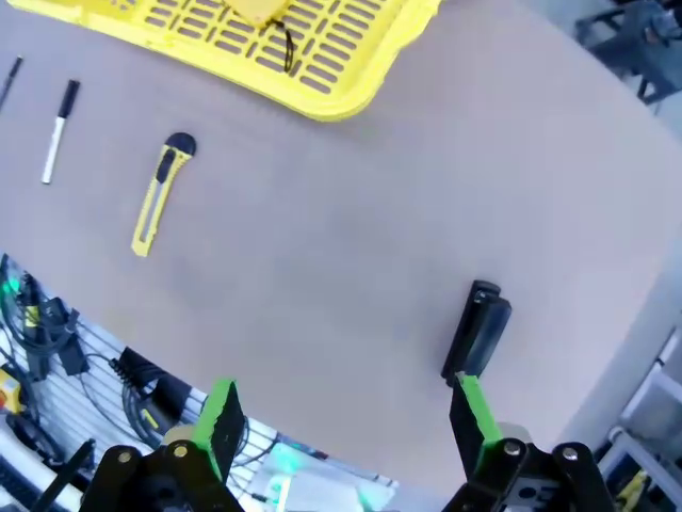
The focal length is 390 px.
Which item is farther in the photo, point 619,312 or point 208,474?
point 619,312

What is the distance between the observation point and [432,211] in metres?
0.392

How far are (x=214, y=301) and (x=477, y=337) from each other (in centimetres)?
28.5

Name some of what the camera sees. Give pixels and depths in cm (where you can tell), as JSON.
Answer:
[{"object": "knife", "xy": [159, 191], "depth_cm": 38.7}, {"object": "basket", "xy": [320, 76], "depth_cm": 36.2}, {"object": "yellow tape measure", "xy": [261, 10]}]

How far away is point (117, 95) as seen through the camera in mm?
371

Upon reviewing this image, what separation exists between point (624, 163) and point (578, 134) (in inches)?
3.16

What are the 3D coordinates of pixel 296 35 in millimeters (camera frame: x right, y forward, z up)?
(-46, 354, 241)

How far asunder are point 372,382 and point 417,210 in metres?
0.200

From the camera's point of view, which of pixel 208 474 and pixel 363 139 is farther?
pixel 363 139

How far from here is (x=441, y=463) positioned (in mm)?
454

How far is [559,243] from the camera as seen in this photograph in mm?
394

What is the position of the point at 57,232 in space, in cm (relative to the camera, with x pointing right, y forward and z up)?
(-36.8, 40.6, 4.5)

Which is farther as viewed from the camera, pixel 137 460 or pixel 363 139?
pixel 363 139

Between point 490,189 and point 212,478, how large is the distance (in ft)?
1.256

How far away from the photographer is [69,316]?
0.549 metres

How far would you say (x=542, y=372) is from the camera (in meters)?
0.426

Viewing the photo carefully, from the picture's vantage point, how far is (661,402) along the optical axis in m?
1.391

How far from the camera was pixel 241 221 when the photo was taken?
39.8 centimetres
